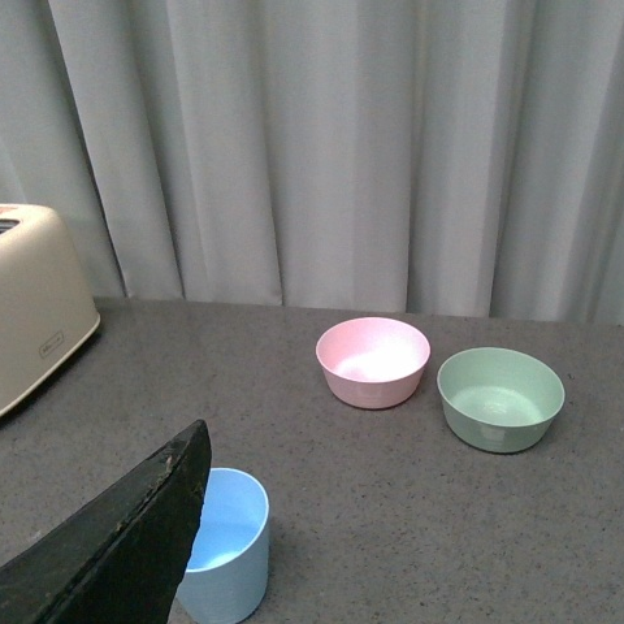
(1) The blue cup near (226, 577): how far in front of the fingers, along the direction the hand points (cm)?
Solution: around 10.9 cm
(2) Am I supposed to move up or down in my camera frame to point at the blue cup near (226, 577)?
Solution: down
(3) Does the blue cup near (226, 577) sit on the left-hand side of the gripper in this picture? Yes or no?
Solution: yes
